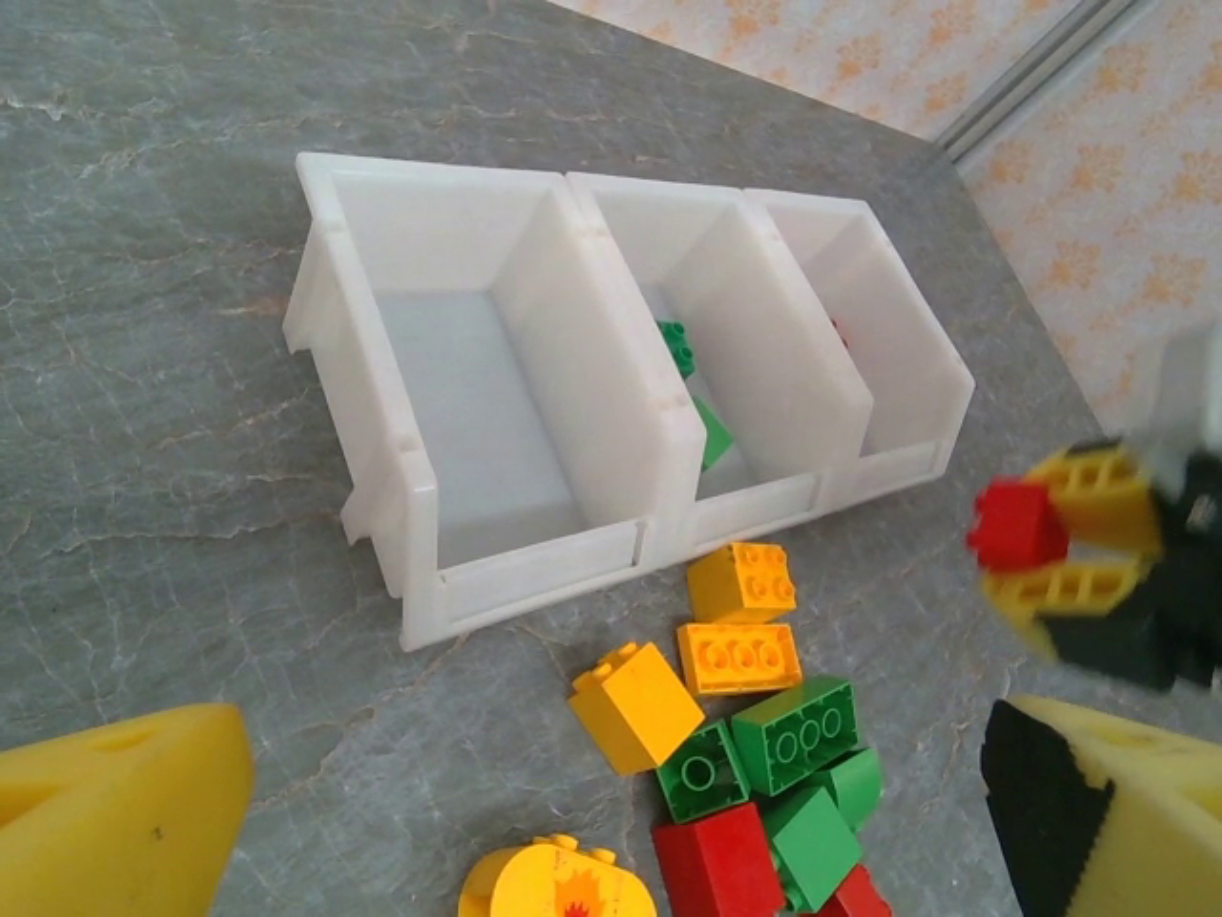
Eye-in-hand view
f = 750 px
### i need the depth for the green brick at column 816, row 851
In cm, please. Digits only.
30.3

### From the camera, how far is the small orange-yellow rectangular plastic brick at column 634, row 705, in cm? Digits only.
29.3

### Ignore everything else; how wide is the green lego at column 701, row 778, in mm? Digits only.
34

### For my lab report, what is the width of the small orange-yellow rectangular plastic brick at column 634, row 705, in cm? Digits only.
4.2

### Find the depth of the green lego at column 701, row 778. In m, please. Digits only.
0.308

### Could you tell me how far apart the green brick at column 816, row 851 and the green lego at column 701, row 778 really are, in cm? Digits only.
5.4

